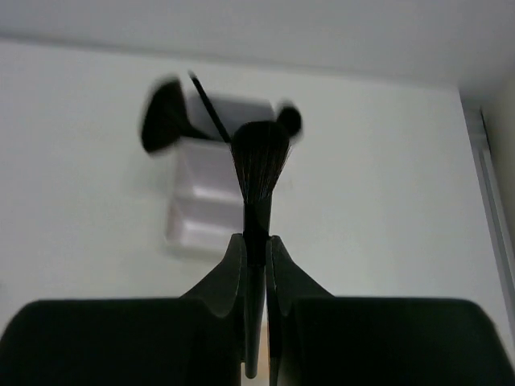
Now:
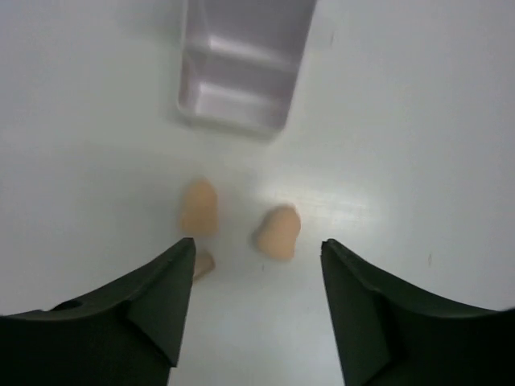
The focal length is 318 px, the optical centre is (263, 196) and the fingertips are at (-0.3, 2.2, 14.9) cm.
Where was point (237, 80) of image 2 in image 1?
[214, 216]
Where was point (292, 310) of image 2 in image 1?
out of view
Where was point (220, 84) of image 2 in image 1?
[202, 222]
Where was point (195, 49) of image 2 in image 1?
[181, 198]
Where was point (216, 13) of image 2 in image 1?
[198, 171]
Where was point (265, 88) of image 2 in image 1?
[237, 222]
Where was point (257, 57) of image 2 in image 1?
[232, 200]
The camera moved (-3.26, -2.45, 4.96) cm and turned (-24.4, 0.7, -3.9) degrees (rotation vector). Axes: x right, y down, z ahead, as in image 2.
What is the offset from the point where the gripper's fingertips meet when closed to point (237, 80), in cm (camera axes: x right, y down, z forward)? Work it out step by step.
In image 1: (214, 216)
Lens distortion: small
Corrected for the turn = (214, 216) rotated by (24.4, -0.7, 3.9) degrees = (210, 71)
Parallax in x = 210 - 237 = -27 px
Pixels from centre = 210 - 263 = -53 px
Depth = (focal length * move right - pixels from centre * move ahead) / parallax = (318 * (-3.26) - (-53) * 4.96) / (-27) = (-1036.68 - (-262.88)) / (-27) = -773.8 / (-27) = 28.7 cm
Right of the camera ~ -2.3 cm
Down from the camera ~ -10.7 cm
From the fingertips = (right, down, depth) - fingertips = (-2.3, -10.7, 28.7) - (-0.3, 2.2, 14.9) = (-2.0, -12.9, 13.8) cm
Between the fingers? no
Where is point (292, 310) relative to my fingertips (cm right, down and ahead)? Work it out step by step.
In image 1: out of view, so can't triangulate
Depth ~ 33.8 cm
Right of the camera = (x - centre x) * depth / focal length = (292 - 263) * 33.8 / 318 = 3.1 cm
Down from the camera = (y - centre y) * depth / focal length = (310 - 196) * 33.8 / 318 = 12.1 cm
From the fingertips = (right, down, depth) - fingertips = (3.1, 12.1, 33.8) - (-0.3, 2.2, 14.9) = (3.4, 9.9, 18.9) cm
Between the fingers? no
